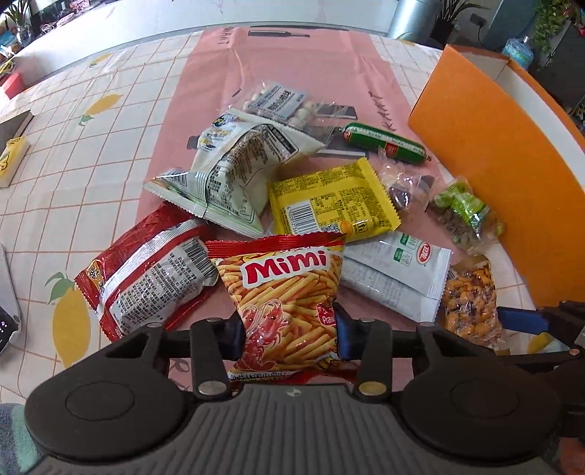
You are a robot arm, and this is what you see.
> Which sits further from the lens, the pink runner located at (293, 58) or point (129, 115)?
The pink runner located at (293, 58).
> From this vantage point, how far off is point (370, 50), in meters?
Approximately 0.347 m.
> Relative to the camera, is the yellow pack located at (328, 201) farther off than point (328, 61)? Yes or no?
No.
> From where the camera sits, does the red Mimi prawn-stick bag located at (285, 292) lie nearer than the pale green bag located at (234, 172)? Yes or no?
Yes.
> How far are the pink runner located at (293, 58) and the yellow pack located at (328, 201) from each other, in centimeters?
Approximately 25.6 cm.
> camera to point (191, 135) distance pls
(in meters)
Approximately 0.240 m.
